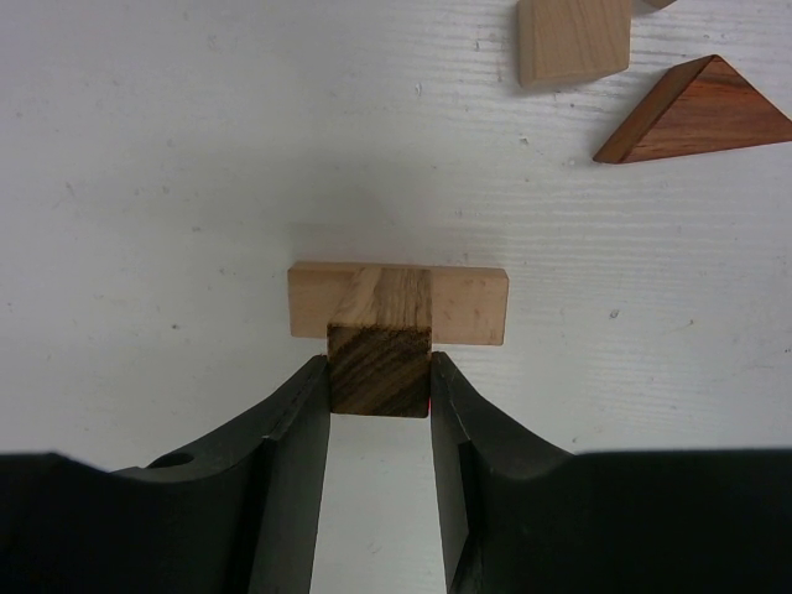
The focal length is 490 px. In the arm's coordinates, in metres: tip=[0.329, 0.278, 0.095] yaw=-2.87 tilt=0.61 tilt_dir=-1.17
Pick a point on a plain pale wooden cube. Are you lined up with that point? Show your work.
Plain pale wooden cube: at (573, 40)
Spot straight below the gripper: (381, 363)
Gap right in the picture ~ 0.057 m
Gap up in the picture ~ 0.095 m
Picture right, in the arm's axes = (cos(yaw), sin(yaw)) = (cos(-2.87), sin(-2.87)) = (-0.963, -0.268)
Picture up, in the arm's axes = (-sin(yaw), cos(yaw)) = (0.268, -0.963)
Move = gap right * picture right + gap up * picture up = 0.057 * (-0.963, -0.268) + 0.095 * (0.268, -0.963) = (-0.029, -0.107) m
Goal = tip + move = (0.329, 0.278) + (-0.029, -0.107) = (0.300, 0.171) m
Distance to move = sqrt((-0.029)**2 + (-0.107)**2) = 0.111 m
Lined up (within 0.02 m)? 0.111 >= 0.02, so no
